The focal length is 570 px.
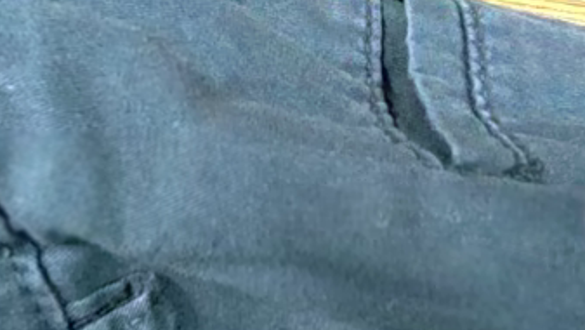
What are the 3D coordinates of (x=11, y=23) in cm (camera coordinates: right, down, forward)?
(-6.1, -3.0, 13.0)

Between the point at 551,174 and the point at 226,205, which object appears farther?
the point at 551,174

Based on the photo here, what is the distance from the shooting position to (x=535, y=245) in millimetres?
131

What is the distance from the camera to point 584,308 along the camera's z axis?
13.3 centimetres

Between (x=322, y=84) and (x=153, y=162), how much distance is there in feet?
0.16

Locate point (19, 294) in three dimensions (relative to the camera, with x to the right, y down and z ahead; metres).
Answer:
(-0.058, 0.028, 0.121)

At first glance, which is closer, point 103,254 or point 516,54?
point 103,254

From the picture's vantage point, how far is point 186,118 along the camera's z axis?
126 mm

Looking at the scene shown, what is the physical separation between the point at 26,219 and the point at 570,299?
0.411ft

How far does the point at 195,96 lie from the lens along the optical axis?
0.13m

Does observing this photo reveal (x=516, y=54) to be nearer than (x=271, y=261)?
No

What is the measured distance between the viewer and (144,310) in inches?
4.75

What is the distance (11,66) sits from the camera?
12.5 cm

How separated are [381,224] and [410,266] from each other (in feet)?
0.04

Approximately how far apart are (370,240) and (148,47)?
6.8 centimetres

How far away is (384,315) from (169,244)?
51mm

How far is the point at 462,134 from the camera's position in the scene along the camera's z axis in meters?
0.14

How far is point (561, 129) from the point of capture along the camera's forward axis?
0.489ft

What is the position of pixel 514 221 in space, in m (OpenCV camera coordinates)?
(0.054, 0.014, 0.132)

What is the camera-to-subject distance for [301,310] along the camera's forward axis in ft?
0.42

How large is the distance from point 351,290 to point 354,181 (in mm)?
25
